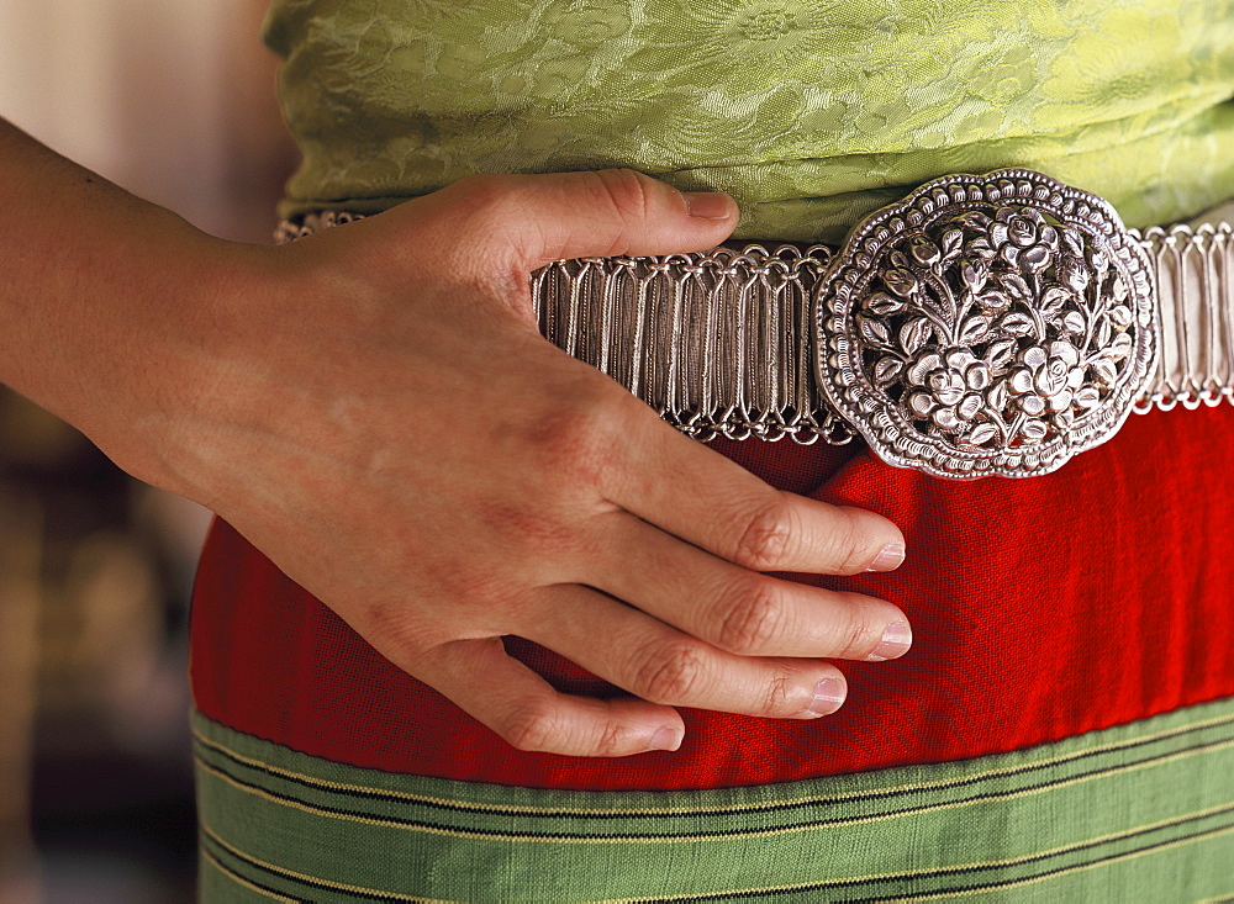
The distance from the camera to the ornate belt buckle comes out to 24.6 cm.
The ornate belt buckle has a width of 7.5 cm.
